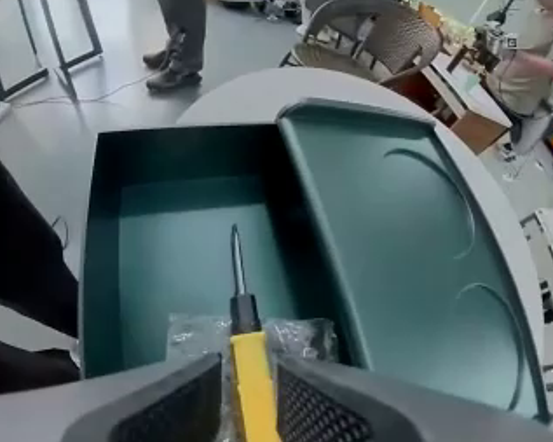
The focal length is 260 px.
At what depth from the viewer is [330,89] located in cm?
32.1

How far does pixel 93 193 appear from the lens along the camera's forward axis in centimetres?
12.5

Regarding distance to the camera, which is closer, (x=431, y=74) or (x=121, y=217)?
(x=121, y=217)

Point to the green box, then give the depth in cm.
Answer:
[138,247], 16.6 cm

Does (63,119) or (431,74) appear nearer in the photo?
(63,119)

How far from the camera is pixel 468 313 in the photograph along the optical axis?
0.416 feet

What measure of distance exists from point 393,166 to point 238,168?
113mm

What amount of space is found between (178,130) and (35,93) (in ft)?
5.162

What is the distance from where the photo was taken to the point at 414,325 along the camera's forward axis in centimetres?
11.6

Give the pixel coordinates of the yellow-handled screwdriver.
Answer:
[259,414]

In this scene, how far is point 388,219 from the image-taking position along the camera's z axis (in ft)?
0.467

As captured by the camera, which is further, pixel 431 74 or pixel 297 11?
pixel 297 11

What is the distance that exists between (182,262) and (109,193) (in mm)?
68

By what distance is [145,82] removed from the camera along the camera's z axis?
114.1 centimetres

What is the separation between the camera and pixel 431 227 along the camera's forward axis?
0.148 m

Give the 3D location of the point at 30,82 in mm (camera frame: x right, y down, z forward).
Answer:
(-1319, -765, 973)

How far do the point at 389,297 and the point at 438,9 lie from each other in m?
4.531

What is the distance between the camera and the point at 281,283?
0.589ft

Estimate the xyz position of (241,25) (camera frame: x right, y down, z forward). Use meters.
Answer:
(-0.244, -1.491, 1.710)
